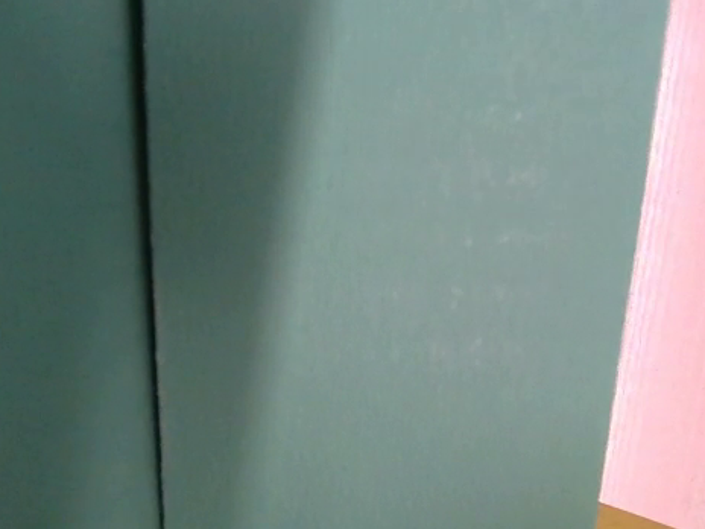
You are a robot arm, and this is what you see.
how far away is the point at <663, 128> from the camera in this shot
About 17.4 cm from the camera.
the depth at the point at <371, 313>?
Roughly 5.0 cm.
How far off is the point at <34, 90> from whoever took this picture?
Its depth is about 4.5 cm.
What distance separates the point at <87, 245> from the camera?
Roughly 4.9 cm.
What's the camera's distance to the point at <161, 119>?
4.7 cm.
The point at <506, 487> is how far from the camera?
Its depth is about 5.5 cm.
